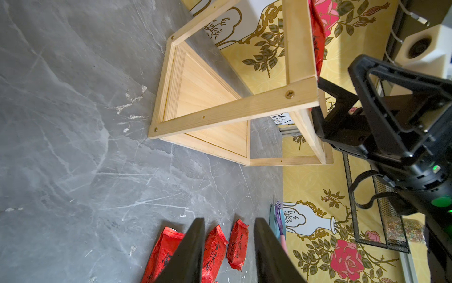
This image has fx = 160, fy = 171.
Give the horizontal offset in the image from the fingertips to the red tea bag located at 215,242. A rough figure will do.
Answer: Left by 2 centimeters
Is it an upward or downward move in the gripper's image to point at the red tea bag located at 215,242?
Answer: Down
